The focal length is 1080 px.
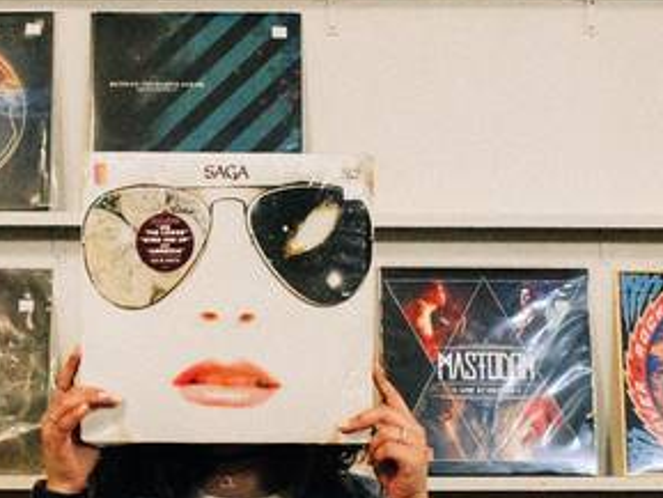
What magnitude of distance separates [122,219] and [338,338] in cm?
28

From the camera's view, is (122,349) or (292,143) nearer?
(122,349)

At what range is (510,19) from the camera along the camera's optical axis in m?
2.04

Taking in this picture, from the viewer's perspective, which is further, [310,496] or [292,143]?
[292,143]

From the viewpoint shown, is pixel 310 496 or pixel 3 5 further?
pixel 3 5

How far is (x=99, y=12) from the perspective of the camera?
195 cm

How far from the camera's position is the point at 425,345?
1886 millimetres

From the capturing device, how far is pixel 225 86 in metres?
1.93

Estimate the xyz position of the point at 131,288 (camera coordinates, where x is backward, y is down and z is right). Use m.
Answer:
(-1.22, 0.04, -0.23)

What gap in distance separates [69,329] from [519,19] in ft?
3.23

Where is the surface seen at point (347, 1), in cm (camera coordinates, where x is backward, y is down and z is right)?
(-201, -45, 3)

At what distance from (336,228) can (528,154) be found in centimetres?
84

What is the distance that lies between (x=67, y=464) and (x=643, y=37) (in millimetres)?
1348

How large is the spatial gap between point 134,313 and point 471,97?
38.8 inches

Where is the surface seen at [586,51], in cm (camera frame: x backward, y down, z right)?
(-204, -35, 46)

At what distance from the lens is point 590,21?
2.04m

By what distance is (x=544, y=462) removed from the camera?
72.7 inches

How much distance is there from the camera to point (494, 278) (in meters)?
1.93

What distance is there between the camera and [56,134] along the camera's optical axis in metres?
1.93

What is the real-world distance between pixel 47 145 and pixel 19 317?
12.1 inches

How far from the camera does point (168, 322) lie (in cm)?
122
